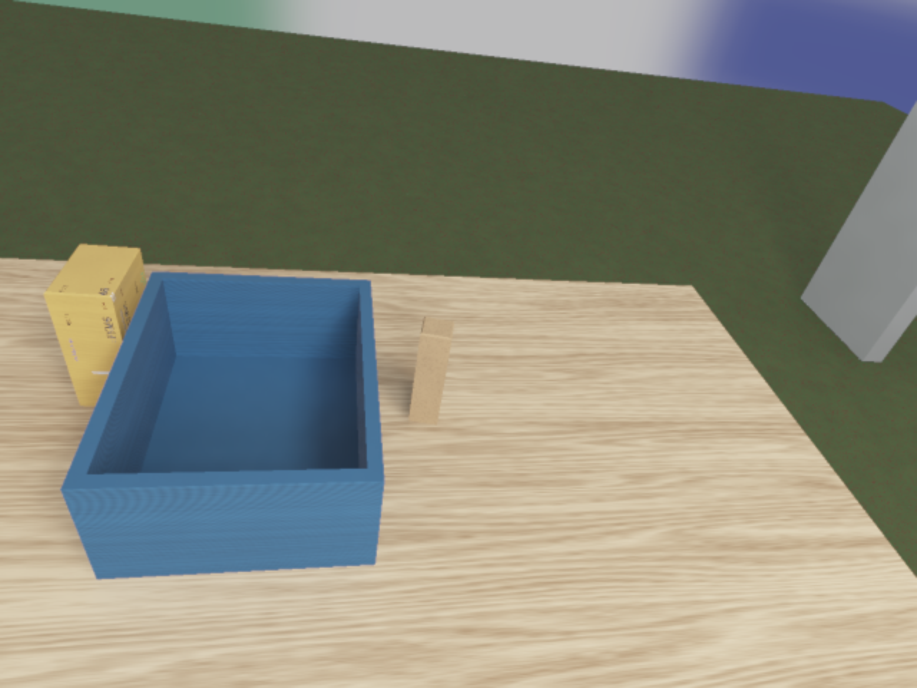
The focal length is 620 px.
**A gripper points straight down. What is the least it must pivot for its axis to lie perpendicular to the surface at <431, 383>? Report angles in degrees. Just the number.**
90

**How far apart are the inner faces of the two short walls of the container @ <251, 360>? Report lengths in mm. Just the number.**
132

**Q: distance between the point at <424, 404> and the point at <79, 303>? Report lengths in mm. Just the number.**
178

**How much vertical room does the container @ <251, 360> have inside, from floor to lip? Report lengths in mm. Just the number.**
54

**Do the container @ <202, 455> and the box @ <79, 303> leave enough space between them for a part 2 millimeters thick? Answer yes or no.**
yes

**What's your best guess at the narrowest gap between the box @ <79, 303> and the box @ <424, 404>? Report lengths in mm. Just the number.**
147

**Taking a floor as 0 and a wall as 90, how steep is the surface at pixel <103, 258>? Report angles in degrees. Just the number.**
0

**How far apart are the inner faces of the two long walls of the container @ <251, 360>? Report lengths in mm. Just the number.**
104

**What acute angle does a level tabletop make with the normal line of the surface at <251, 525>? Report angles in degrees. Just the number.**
0

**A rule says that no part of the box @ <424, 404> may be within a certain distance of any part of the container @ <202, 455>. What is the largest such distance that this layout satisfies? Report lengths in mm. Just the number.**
23

